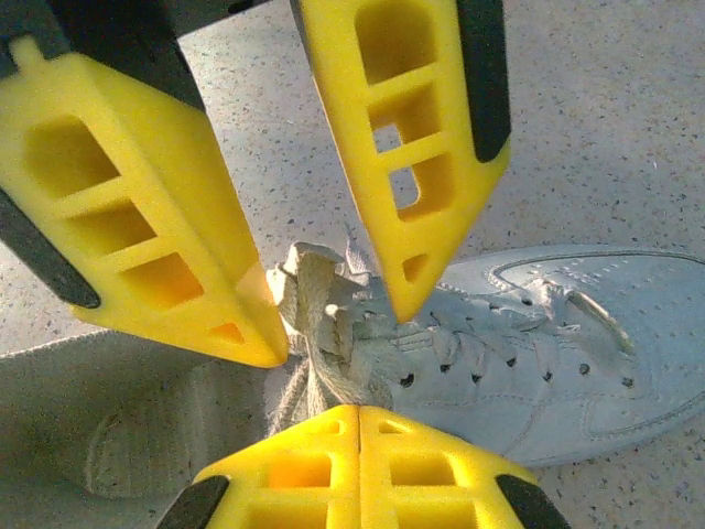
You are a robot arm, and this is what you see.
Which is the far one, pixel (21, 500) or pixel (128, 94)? pixel (21, 500)
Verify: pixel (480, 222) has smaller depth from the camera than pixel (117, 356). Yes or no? No
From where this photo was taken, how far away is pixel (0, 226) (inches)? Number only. 2.5
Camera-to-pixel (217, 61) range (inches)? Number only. 13.3
